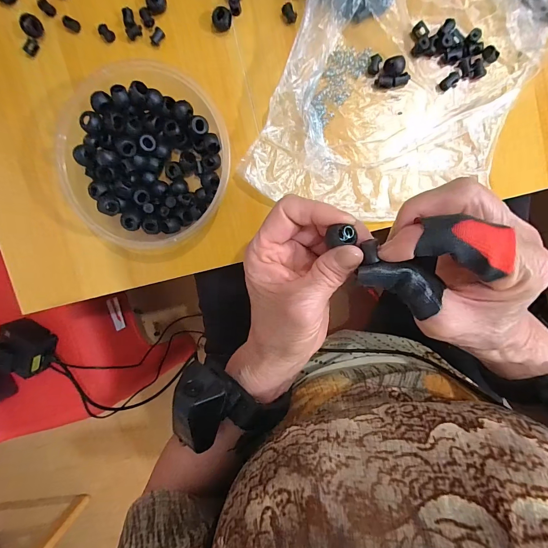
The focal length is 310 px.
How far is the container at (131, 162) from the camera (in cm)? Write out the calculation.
Endpoints: (142, 61), (142, 250)
Actual span ≈ 16.9 cm
Span in pixels = 250 - 61 = 189 px
Distance = focal length * actual span / span in pixels = 310 * 16.9 / 189 = 27.7 cm
